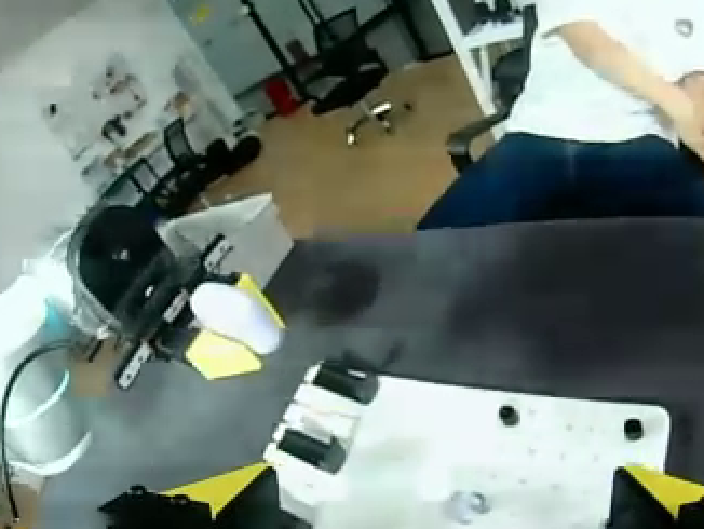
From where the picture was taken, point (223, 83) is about 432 centimeters away.
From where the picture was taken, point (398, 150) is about 253 centimeters away.
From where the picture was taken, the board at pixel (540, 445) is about 24 centimeters away.
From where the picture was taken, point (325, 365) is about 36 centimeters away.
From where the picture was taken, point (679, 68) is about 75 centimeters away.
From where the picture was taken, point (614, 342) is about 27 centimeters away.
